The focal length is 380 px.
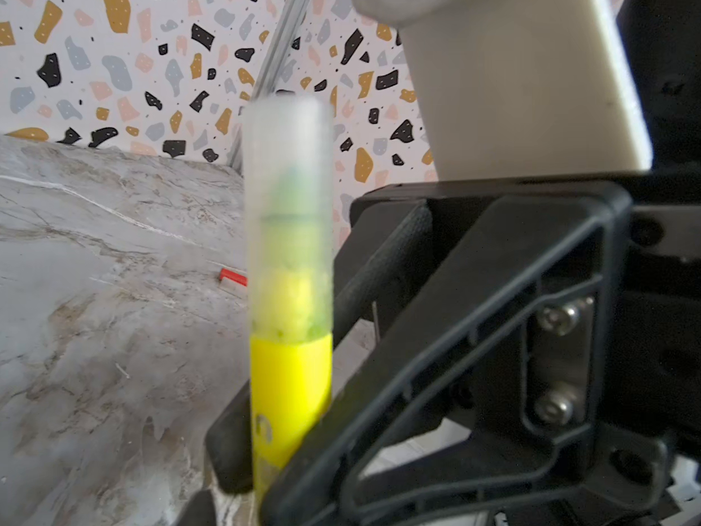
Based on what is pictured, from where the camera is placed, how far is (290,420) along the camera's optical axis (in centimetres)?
6.4

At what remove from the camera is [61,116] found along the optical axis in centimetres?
54.5

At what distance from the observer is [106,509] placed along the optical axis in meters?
0.21

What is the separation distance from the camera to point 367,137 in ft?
2.52

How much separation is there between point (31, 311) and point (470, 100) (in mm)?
359

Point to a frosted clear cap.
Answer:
(288, 177)

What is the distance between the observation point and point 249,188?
0.213 ft

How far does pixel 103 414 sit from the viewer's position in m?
0.26

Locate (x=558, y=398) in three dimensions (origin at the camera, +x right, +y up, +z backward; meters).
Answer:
(0.044, -0.028, -0.089)

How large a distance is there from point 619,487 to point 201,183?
704 mm

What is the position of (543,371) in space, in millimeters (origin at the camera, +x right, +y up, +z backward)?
(42, -23, -91)

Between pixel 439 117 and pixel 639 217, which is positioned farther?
pixel 439 117

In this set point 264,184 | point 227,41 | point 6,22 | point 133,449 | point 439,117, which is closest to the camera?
point 264,184

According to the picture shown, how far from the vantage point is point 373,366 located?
0.231 ft

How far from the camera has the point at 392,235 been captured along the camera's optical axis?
107mm

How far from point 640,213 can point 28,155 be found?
620mm

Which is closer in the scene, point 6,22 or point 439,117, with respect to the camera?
point 439,117
